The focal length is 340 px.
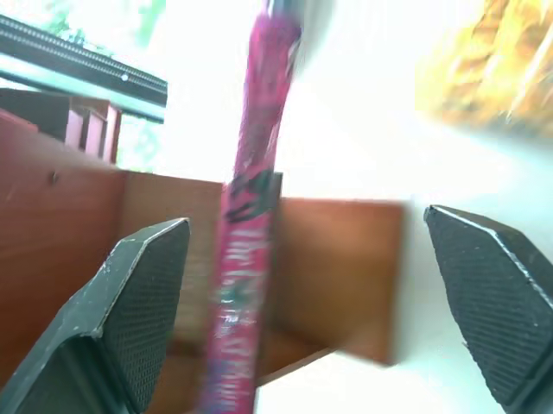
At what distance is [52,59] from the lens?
64.0 cm

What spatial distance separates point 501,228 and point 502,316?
1.9cm

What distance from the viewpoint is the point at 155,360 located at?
0.247 ft

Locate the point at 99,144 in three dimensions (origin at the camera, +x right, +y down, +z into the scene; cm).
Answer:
(-13.4, -5.0, 25.7)

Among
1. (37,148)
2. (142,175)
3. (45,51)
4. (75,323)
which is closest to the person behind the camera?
(75,323)

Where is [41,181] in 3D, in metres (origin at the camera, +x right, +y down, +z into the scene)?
(-0.117, -0.014, 0.167)

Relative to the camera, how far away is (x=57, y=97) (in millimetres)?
212

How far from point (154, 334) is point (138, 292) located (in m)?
0.012

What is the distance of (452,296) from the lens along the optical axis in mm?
89

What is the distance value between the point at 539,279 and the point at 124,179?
0.972ft

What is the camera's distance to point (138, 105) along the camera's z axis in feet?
2.525

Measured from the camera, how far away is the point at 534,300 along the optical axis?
6.0cm

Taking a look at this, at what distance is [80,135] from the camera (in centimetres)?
23.0

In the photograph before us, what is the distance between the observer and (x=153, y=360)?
7.4 cm

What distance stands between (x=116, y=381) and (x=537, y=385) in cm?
7.7

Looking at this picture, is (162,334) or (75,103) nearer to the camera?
(162,334)

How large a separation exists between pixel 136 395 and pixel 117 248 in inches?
1.18

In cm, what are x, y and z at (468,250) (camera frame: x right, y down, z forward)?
(4.6, 1.0, 8.1)

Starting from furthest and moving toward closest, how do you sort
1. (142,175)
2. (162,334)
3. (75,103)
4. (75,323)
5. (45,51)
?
(45,51)
(142,175)
(75,103)
(162,334)
(75,323)

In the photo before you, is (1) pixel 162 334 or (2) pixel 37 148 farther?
(2) pixel 37 148

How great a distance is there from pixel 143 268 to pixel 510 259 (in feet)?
0.240

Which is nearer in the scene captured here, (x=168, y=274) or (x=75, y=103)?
(x=168, y=274)

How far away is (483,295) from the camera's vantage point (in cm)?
7.5
